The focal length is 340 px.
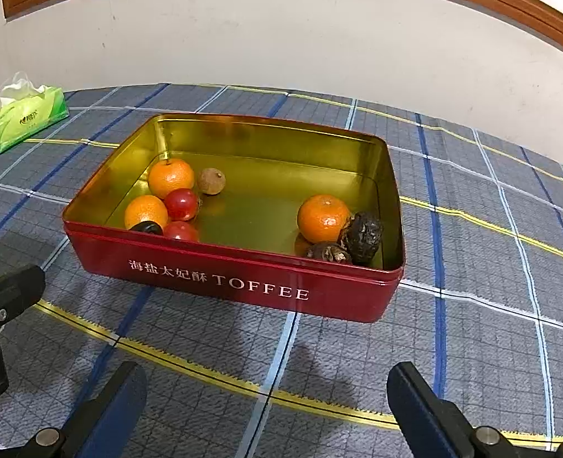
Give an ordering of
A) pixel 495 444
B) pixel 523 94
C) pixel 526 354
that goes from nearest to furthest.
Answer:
pixel 495 444 → pixel 526 354 → pixel 523 94

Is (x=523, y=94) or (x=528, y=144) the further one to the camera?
(x=528, y=144)

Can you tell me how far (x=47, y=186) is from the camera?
31.9cm

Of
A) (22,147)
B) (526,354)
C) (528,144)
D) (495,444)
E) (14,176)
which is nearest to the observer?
(495,444)

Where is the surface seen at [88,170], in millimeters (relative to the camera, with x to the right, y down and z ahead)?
(-218, -73, 342)

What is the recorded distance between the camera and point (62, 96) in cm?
43.6

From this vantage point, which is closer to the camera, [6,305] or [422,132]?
[6,305]

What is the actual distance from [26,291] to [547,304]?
0.386 metres

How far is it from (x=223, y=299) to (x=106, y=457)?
164 mm

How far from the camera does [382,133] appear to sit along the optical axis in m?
0.438

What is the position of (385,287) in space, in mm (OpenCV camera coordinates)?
(62, 34, 195)

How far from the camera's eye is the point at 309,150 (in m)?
0.340

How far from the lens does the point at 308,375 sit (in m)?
0.190

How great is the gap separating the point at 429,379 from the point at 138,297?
20.7 cm

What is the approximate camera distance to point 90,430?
0.204ft

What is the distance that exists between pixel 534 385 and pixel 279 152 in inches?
12.45

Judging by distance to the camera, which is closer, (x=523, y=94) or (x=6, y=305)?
(x=6, y=305)

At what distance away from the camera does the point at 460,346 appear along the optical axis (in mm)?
208

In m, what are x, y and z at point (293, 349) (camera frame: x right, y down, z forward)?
(0.008, 0.074, 0.203)

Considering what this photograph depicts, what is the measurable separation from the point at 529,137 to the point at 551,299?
51.7 cm

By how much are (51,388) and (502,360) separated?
1.036 ft

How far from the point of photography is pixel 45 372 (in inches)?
6.73

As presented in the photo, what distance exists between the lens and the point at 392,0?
496mm
